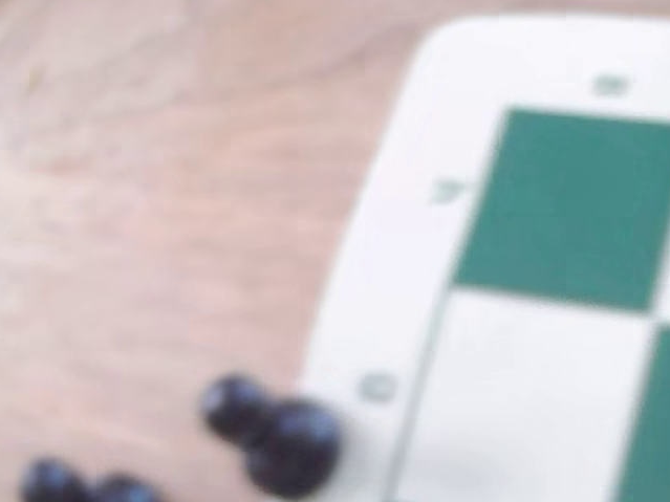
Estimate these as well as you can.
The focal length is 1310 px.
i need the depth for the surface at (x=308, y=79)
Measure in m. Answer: 0.257 m
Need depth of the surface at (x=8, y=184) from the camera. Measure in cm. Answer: 27.6 cm
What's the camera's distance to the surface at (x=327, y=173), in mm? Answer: 245 mm
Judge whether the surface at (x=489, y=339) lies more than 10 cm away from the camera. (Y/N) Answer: Y
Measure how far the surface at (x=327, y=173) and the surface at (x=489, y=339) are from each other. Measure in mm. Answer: 49 mm
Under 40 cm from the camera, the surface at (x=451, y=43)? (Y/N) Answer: Y
